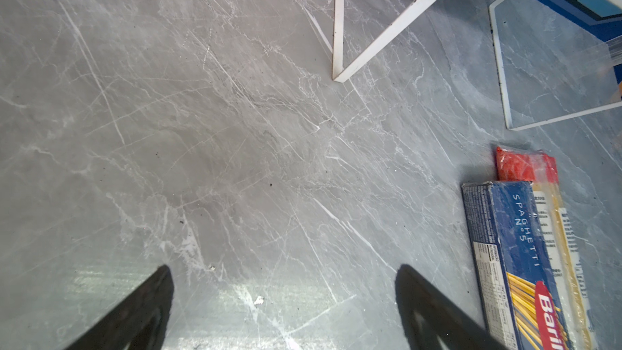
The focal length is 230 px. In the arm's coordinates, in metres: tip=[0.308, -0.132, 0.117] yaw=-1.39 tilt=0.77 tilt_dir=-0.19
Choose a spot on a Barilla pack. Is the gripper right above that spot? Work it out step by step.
Barilla pack: at (525, 319)
Going straight down, the gripper lands at: (240, 245)
Offset right in the image ≈ 0.272 m
Offset up in the image ≈ -0.073 m
Image right, in the arm's axes = (cos(yaw), sin(yaw)) = (cos(-1.39), sin(-1.39)) = (0.180, -0.984)
Image up, in the arm's axes = (-sin(yaw), cos(yaw)) = (0.984, 0.180)
Move = offset right × image right + offset up × image up = 0.272 × (0.180, -0.984) + (-0.073) × (0.984, 0.180) = (-0.023, -0.281) m
New position = tip + move = (0.308, -0.132) + (-0.023, -0.281) = (0.285, -0.413) m
Distance to move = √((-0.023)² + (-0.281)²) = 0.282 m
Lined up (within 0.02 m)? 0.282 ≥ 0.02, so no
